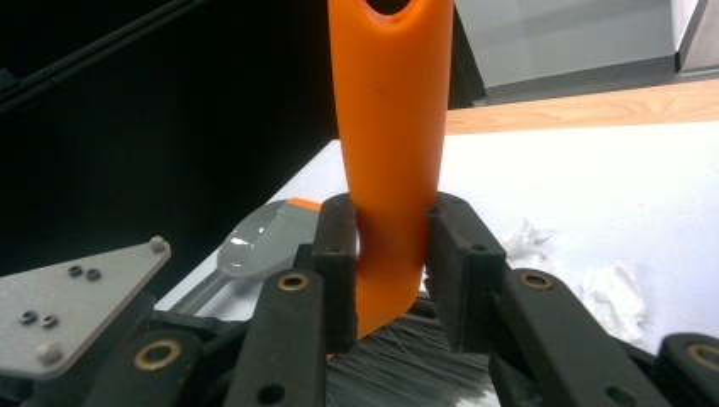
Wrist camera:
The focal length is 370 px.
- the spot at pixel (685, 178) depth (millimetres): 258
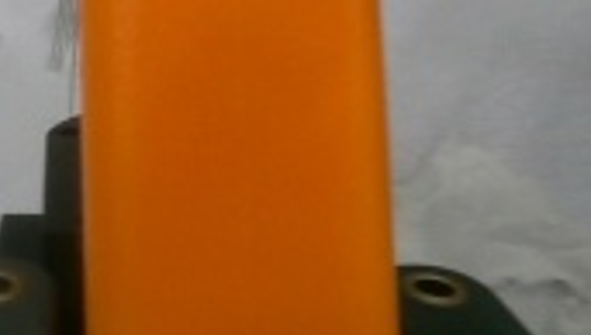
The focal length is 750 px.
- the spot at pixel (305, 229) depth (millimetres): 66
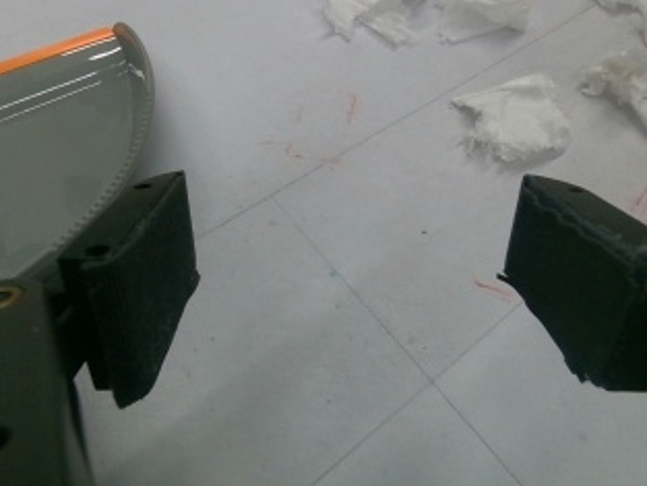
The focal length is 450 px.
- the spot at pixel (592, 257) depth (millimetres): 80
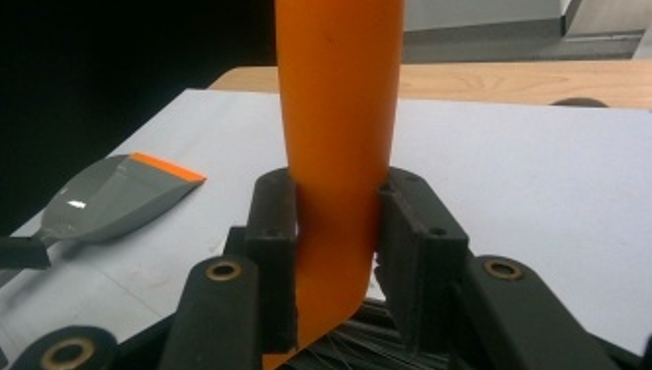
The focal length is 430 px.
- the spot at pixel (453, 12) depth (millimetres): 1714
